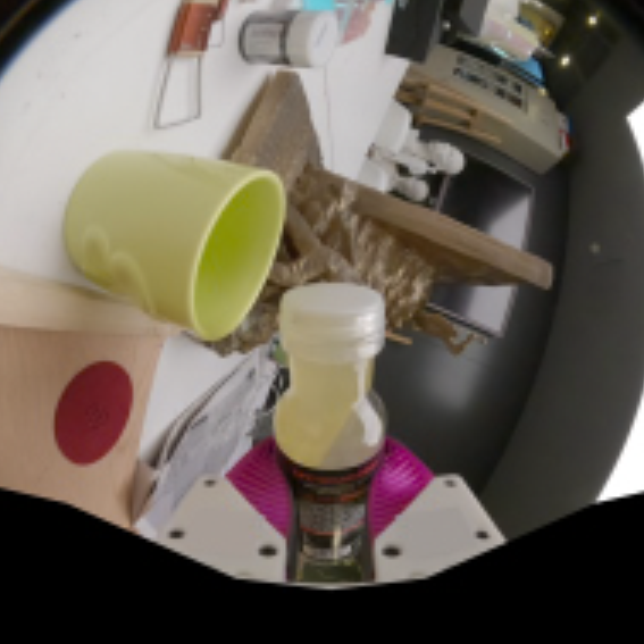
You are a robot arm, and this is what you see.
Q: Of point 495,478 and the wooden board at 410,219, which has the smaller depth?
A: The wooden board at 410,219
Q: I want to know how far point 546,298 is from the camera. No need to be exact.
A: 2.1 metres
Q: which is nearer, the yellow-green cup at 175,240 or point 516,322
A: The yellow-green cup at 175,240
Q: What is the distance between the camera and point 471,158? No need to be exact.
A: 2.1 metres
